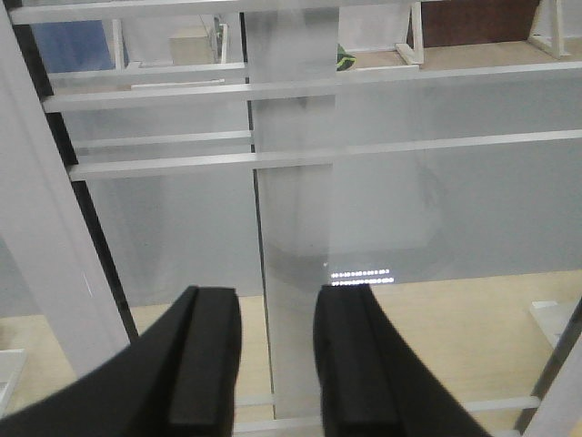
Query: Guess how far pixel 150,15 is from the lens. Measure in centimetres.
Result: about 33 cm
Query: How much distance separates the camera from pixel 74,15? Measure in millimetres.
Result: about 330 mm
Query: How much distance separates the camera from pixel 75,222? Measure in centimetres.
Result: about 44 cm
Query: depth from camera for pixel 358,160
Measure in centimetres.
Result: about 46 cm
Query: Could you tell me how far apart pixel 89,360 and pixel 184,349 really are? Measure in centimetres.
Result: about 54 cm
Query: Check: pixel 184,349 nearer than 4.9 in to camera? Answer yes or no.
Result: yes
